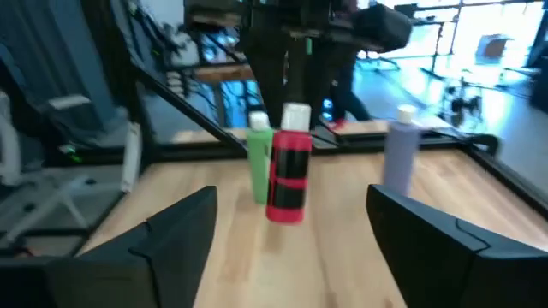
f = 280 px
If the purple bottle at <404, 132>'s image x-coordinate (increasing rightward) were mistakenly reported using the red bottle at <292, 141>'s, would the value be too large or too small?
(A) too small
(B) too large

(A) too small

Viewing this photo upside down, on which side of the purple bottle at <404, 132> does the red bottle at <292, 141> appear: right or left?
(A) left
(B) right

(B) right

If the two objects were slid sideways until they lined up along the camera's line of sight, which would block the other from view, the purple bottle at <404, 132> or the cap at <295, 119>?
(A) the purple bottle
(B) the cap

(B) the cap

